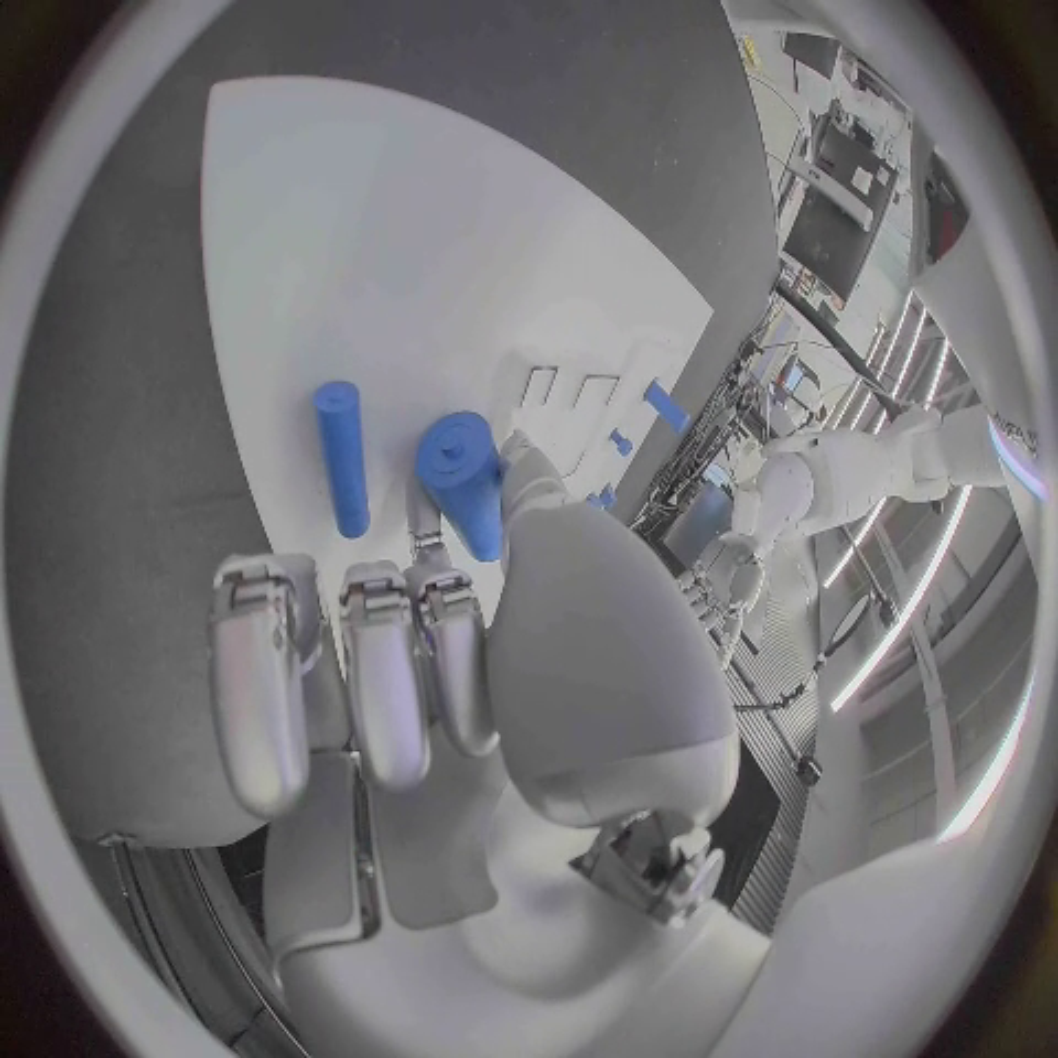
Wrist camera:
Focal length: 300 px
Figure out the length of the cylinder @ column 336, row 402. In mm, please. 49 millimetres.
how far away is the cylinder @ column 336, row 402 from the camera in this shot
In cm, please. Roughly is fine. 8 centimetres.
